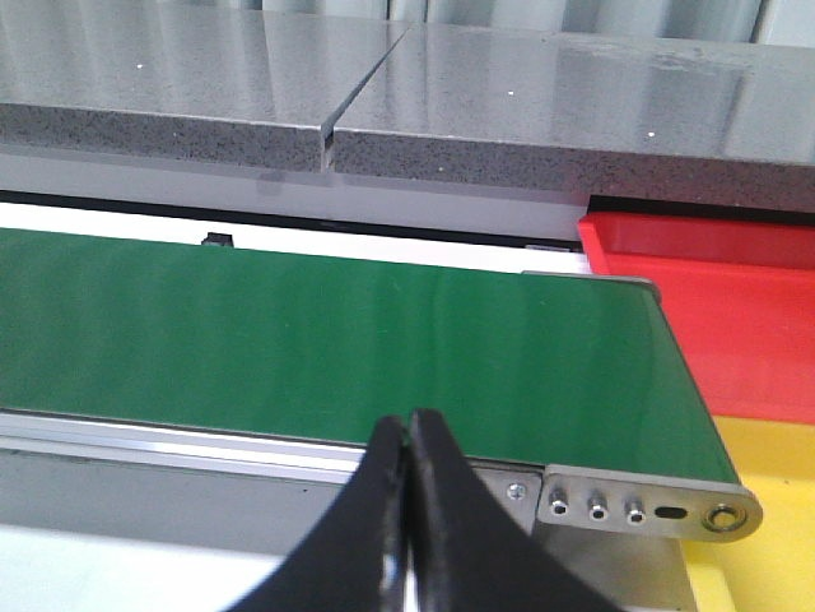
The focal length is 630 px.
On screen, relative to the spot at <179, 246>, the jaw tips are lower.
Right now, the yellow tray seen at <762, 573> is 24.6 centimeters from the gripper tips.
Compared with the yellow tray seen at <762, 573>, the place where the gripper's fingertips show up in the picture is higher.
